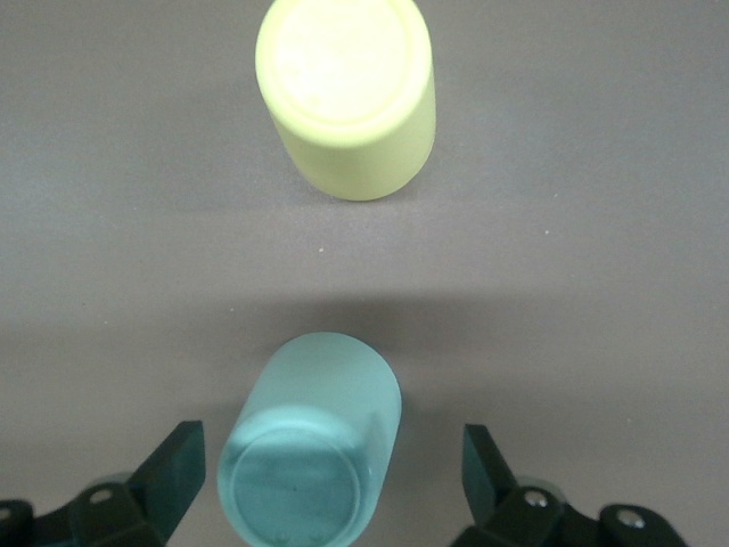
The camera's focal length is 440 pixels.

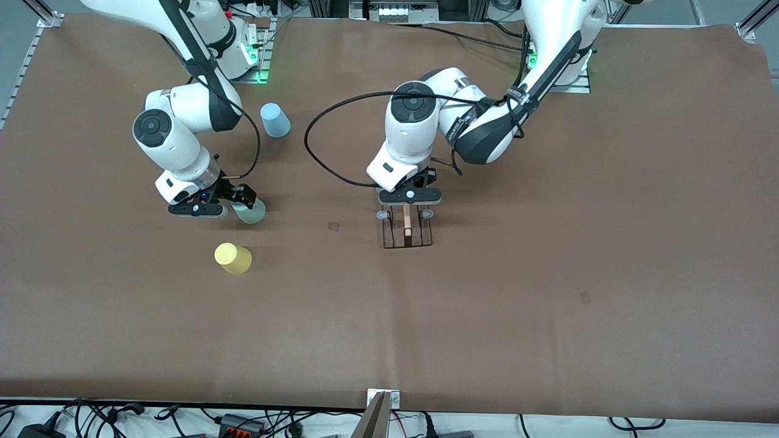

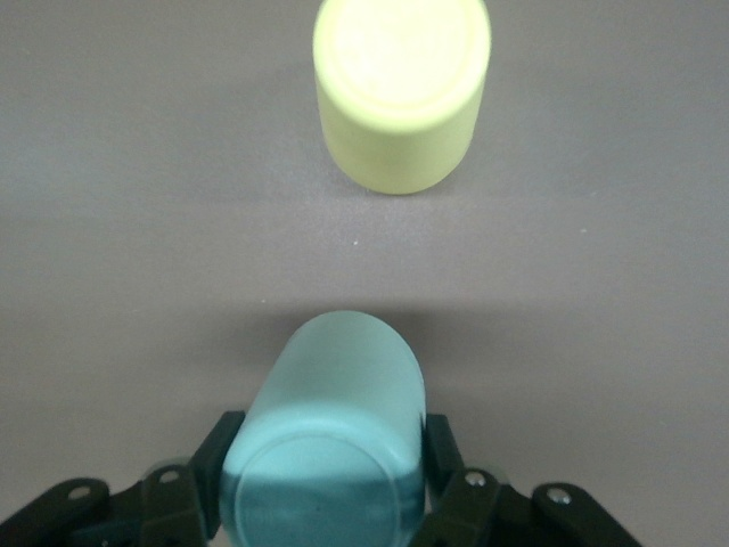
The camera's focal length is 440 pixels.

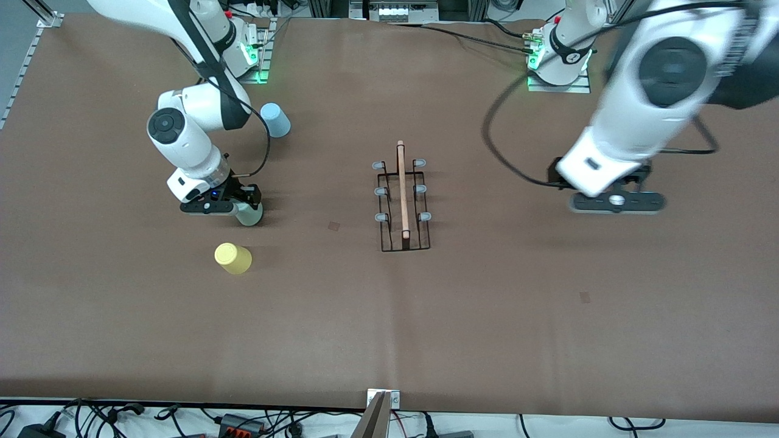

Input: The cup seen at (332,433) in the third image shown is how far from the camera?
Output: The depth is 11.5 cm.
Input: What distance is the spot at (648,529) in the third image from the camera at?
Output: That's 22.1 cm.
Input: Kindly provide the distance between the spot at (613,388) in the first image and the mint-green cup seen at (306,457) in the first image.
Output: Somewhere around 16.5 cm.
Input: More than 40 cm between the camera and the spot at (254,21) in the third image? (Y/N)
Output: N
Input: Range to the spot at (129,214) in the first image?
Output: It's about 22.7 cm away.
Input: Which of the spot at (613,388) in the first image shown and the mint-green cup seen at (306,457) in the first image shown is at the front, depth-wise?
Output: The mint-green cup seen at (306,457) in the first image shown is closest.
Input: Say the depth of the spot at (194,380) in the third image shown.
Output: Approximately 23.0 cm.
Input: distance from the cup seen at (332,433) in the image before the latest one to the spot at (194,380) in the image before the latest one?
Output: 14.1 cm or so.
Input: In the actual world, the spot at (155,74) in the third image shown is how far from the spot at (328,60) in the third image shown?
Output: I'd say 13.3 cm.
